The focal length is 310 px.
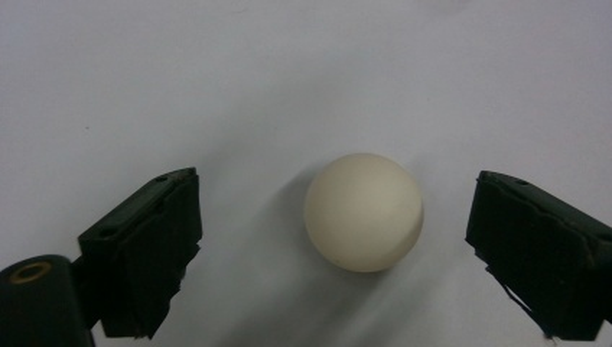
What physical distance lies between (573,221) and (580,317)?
0.75 inches

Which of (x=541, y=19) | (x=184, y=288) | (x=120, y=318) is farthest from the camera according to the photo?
(x=541, y=19)

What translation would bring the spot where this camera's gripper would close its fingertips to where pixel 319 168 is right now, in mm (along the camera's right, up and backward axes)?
(-4, 10, -22)

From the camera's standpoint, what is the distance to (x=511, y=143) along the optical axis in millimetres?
147

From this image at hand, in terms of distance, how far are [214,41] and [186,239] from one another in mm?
107

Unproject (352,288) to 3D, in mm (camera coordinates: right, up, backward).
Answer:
(18, -44, -120)

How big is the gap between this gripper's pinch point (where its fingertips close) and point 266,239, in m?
0.033

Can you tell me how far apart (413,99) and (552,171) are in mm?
71

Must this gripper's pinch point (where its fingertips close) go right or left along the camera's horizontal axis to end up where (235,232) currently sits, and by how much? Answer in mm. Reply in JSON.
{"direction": "left", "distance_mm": 37}

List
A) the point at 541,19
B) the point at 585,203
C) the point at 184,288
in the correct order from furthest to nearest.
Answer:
the point at 541,19, the point at 585,203, the point at 184,288

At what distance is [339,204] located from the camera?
0.307ft

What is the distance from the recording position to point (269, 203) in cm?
12.8

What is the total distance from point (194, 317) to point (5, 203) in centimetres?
8.6

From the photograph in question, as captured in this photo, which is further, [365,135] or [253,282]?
[365,135]

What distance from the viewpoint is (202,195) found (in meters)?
0.127

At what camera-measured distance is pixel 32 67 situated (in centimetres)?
14.0

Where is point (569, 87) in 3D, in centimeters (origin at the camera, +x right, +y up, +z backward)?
(13.6, 4.5, -16.0)

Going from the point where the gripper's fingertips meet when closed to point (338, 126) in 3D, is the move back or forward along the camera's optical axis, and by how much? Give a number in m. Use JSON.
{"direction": "forward", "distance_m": 0.029}

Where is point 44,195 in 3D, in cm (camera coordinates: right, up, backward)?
(-10.3, -0.9, -12.2)

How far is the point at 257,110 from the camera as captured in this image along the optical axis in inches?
5.59

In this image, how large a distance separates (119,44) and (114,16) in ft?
0.057

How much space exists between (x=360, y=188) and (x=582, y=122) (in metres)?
0.138

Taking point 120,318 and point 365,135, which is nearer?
point 120,318

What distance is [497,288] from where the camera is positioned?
0.124m

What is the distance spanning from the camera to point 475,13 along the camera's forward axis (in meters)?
0.172

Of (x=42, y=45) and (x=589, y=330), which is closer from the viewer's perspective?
(x=589, y=330)

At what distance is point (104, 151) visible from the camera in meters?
0.130
